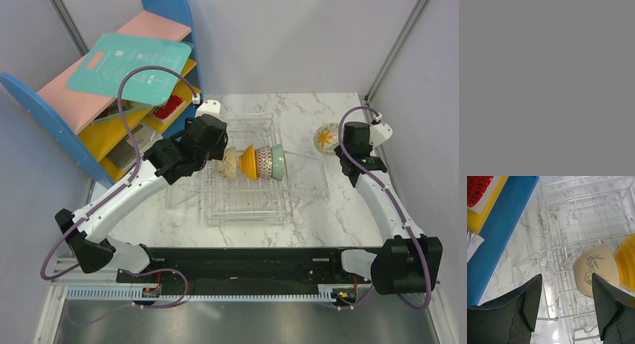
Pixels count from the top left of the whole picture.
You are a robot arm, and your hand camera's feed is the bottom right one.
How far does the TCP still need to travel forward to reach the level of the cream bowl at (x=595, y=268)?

About 5.0 cm along the axis.

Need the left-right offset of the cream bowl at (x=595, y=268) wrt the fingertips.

4.7 cm to the right to line up with the cream bowl at (x=595, y=268).

